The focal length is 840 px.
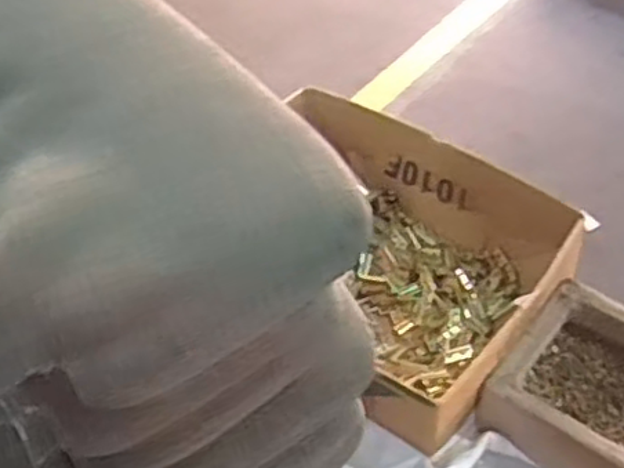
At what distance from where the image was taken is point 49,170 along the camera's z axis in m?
0.48

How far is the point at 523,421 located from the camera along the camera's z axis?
2.557ft

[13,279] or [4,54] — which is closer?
[13,279]

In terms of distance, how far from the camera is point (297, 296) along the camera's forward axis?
16.47 inches

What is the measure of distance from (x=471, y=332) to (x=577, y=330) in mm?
107

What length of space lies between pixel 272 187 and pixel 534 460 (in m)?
0.46

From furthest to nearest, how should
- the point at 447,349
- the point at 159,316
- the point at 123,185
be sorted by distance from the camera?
the point at 447,349 → the point at 123,185 → the point at 159,316

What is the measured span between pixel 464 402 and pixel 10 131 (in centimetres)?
46.1

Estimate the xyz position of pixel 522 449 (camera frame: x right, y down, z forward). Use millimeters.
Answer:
(197, 202, 790)

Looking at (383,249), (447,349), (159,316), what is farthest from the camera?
(383,249)

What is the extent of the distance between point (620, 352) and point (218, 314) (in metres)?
0.57

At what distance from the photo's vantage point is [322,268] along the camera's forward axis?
1.398ft

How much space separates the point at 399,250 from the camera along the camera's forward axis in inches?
38.13

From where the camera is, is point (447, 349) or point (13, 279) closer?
point (13, 279)

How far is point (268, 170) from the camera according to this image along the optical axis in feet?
1.52

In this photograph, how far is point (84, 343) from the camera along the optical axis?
1.313 ft

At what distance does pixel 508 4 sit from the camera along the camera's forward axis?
108.61 inches

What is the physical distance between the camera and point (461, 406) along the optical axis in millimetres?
759

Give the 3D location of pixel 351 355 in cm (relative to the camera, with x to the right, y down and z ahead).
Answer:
(2.6, 8.2, 56.6)

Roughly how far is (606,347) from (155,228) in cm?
57.8

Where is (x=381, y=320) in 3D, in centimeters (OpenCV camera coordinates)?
(7.6, 9.5, 91.9)

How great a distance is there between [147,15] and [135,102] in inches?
4.10

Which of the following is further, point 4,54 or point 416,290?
point 416,290
